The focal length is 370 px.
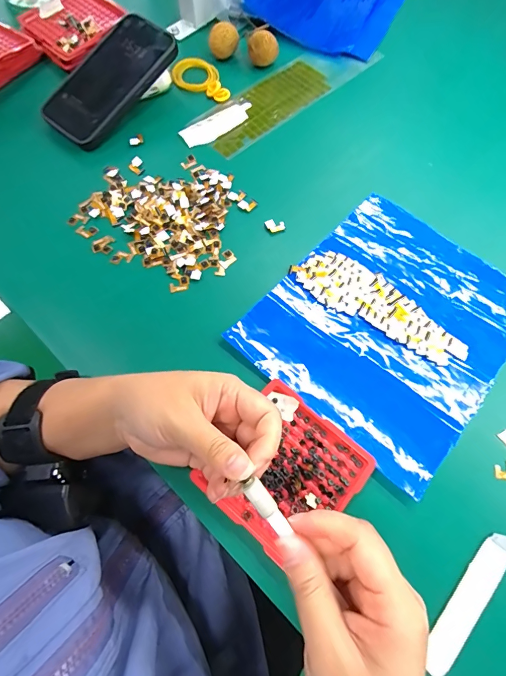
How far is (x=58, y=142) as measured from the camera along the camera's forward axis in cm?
39.8

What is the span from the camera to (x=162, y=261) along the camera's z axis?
34.3 centimetres

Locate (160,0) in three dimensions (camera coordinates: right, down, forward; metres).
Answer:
(-0.138, -0.502, 0.544)

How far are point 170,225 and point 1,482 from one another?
0.256 metres

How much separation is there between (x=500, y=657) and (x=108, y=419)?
29.6 centimetres

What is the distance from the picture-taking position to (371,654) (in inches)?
6.48

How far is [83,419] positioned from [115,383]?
0.031 metres

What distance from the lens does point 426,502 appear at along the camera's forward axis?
0.272 meters

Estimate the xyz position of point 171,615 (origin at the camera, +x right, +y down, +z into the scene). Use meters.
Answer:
(-0.058, 0.198, 0.261)

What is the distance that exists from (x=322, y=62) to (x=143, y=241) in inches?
13.84

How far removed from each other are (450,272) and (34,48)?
1.758ft

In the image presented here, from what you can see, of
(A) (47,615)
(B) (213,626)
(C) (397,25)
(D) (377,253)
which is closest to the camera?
(A) (47,615)

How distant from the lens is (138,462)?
33.8 centimetres

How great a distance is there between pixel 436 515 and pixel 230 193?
340mm

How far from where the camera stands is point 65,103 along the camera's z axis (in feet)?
1.293

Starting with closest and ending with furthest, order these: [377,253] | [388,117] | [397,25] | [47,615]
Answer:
[47,615] → [377,253] → [388,117] → [397,25]

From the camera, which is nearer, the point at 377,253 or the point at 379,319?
the point at 379,319

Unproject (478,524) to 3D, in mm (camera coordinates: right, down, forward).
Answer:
(162, 134, 264)

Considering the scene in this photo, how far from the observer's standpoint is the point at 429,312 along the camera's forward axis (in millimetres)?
330

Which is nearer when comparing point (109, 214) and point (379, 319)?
point (379, 319)

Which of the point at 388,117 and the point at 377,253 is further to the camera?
the point at 388,117

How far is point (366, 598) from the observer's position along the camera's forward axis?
175mm

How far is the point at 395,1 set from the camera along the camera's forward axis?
20.75 inches
